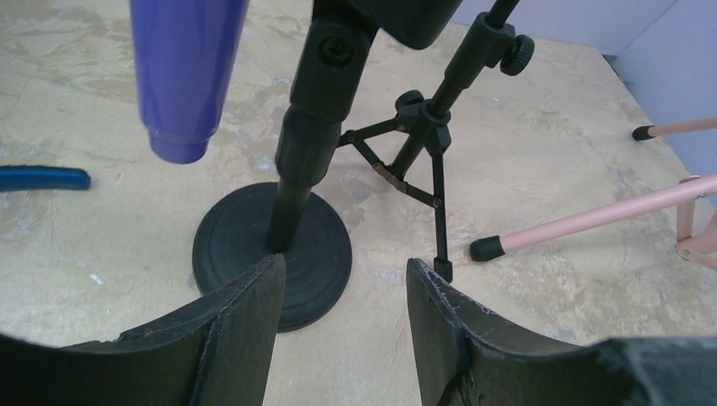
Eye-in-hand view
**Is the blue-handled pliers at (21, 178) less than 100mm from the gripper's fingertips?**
No

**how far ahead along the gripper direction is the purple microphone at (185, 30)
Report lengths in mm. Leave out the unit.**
28

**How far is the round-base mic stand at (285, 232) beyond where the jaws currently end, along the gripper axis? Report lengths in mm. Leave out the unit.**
55

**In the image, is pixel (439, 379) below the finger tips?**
Yes

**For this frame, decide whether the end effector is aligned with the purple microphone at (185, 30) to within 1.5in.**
No

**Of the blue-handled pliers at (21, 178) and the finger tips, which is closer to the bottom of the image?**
The finger tips

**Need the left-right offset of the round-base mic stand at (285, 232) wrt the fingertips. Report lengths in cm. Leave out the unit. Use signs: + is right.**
-4.0

